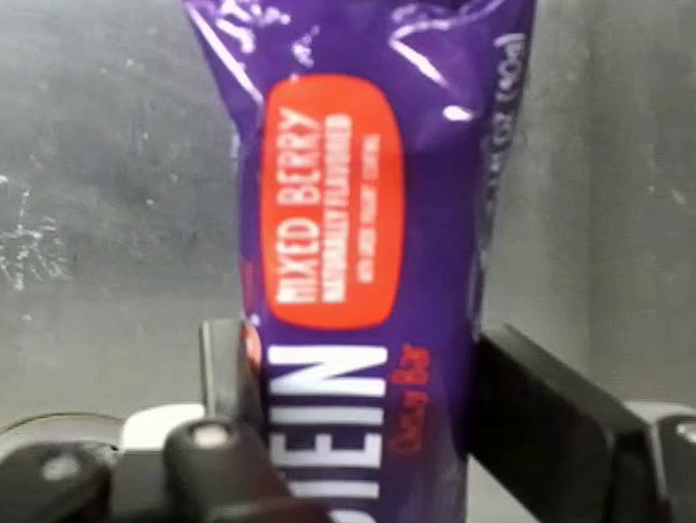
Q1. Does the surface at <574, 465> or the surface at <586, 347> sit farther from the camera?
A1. The surface at <586, 347> is further.

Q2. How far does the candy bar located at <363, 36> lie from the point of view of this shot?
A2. 13.4 centimetres.

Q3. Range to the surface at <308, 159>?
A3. The camera is 13.9 centimetres from the surface at <308, 159>.

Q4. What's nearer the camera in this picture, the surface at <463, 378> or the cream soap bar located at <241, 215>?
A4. I can't tell, because I don't see any cream soap bar.

